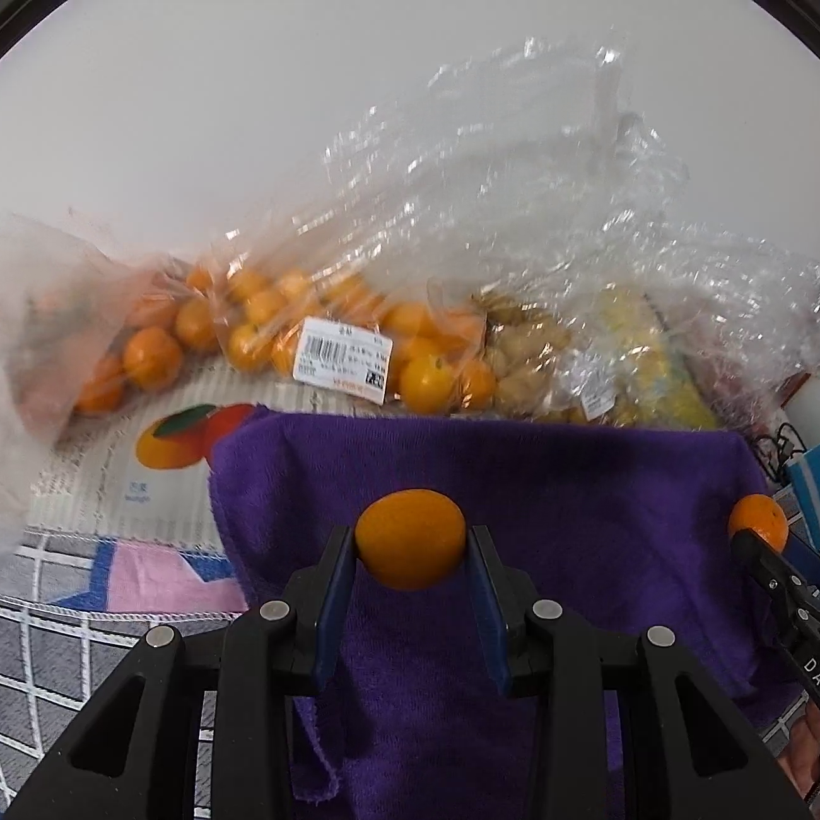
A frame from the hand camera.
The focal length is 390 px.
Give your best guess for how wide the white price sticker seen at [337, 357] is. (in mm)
36
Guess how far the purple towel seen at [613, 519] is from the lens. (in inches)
7.9
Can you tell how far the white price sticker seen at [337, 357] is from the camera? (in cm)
20.6
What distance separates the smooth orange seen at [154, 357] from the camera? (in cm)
19.3
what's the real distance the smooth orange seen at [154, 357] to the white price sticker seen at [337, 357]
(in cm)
11.4
